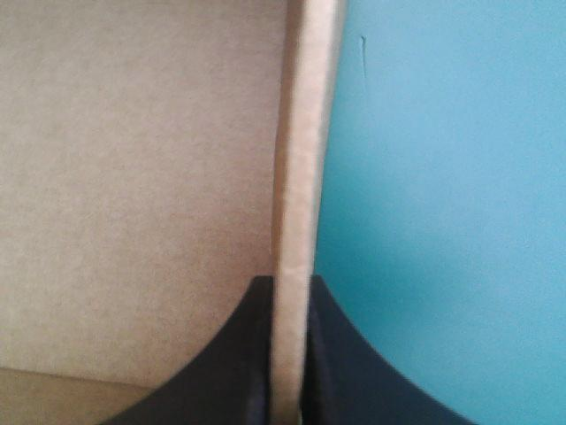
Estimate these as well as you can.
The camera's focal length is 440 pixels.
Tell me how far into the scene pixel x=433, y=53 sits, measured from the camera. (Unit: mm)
171

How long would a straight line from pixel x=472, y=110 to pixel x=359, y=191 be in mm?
53

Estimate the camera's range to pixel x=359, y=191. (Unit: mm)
174

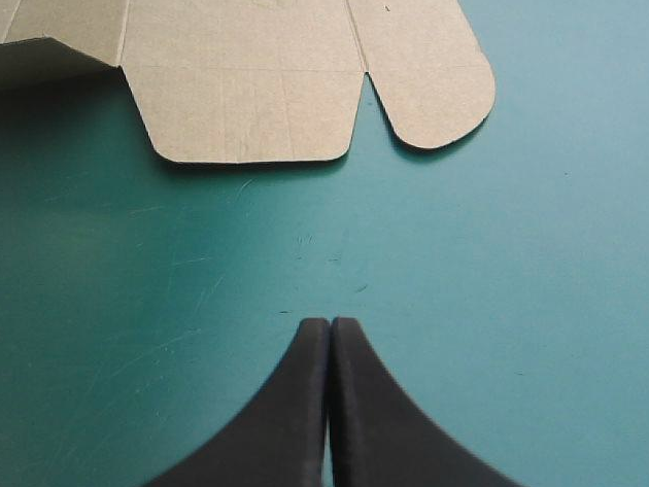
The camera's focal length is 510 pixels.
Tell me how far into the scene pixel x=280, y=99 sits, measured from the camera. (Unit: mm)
361

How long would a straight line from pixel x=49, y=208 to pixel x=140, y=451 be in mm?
158

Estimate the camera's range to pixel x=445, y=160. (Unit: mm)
341

